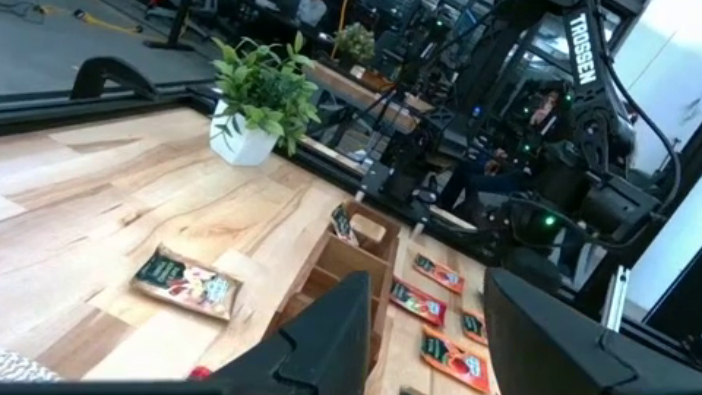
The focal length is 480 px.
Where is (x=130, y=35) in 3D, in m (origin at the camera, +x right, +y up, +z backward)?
(-1.795, 1.323, -4.055)

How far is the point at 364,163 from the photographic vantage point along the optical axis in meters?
0.887

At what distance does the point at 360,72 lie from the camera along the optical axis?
7.105 feet

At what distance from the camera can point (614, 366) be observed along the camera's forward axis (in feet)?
0.195

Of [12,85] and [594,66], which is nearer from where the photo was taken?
[594,66]

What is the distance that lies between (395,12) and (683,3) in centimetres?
205.2

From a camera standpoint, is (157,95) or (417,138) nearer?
(157,95)

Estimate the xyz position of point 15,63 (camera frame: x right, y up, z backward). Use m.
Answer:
(-1.864, 0.744, -2.795)

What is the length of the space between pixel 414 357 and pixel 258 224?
222 millimetres

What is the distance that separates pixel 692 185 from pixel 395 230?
1.499 feet

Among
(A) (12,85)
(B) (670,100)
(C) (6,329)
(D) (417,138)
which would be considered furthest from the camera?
(B) (670,100)

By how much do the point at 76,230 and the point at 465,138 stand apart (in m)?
0.523

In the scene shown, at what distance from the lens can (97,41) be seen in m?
3.743

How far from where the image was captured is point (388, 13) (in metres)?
3.675

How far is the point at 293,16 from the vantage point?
3633 mm

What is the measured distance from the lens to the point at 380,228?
21.26 inches

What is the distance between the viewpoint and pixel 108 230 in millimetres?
403

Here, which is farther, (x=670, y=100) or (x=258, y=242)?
(x=670, y=100)

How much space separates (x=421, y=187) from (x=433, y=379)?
1.286 feet

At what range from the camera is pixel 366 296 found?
9.3 cm

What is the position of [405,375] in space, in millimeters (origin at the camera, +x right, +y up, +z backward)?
(48, -155, -406)

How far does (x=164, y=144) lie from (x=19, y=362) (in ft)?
1.267

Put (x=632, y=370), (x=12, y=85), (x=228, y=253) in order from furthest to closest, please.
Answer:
(x=12, y=85)
(x=228, y=253)
(x=632, y=370)
